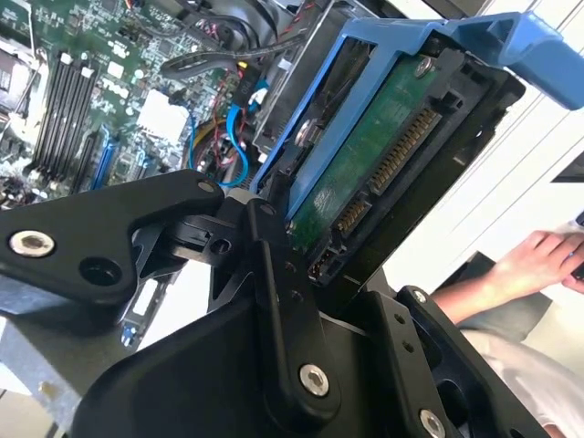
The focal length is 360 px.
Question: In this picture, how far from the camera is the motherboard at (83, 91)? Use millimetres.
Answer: Close to 371mm.

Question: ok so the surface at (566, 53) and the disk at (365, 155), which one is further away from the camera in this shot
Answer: The disk at (365, 155) lies farther out.

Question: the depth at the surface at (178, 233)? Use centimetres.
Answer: Estimated at 10.5cm.

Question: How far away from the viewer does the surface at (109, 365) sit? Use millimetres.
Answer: 64mm.

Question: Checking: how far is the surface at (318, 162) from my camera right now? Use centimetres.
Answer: Close to 13.1cm.

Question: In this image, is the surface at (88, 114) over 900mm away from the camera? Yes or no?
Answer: No

